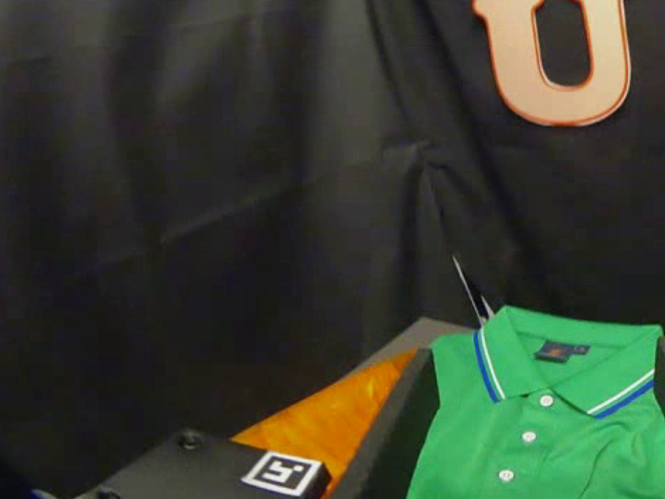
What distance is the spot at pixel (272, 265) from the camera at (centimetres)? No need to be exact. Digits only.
95

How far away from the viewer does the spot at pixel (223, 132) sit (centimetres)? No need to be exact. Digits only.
85

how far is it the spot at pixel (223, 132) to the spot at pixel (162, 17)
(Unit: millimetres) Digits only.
279

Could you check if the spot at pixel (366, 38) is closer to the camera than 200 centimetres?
yep

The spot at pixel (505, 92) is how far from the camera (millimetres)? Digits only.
850

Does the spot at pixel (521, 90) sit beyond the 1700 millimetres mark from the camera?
nope

